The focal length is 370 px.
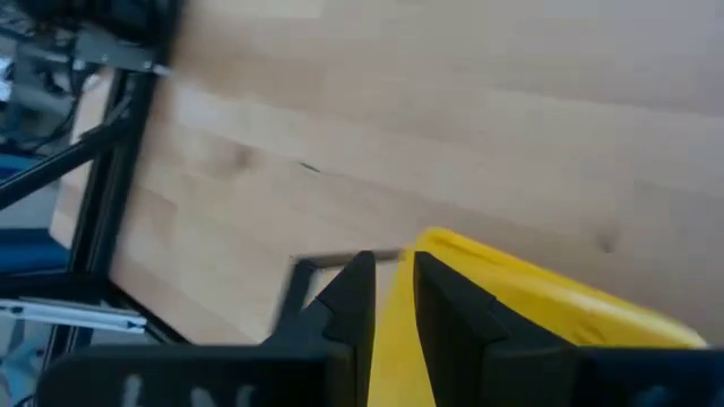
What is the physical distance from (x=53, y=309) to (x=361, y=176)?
41.9cm

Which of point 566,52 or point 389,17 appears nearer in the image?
point 566,52

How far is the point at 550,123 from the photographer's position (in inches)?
9.87

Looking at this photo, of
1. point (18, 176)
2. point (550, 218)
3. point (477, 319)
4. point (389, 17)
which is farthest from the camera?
point (18, 176)

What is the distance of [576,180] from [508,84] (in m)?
0.08

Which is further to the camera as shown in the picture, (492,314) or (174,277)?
(174,277)

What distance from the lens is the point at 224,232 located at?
398 mm

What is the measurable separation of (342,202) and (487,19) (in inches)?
7.42

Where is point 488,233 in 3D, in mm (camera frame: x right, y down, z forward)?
(93, 22, 266)

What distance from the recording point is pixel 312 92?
35.1cm

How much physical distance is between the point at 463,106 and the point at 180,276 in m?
0.37

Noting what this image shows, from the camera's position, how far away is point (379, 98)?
0.32m

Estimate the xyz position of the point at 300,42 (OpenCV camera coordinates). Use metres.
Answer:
(-0.062, -0.161, 0.361)

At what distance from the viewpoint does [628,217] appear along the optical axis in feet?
0.74

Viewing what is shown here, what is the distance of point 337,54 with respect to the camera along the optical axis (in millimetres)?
339

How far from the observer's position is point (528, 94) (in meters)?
0.26

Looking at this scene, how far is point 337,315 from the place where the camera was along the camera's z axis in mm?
64

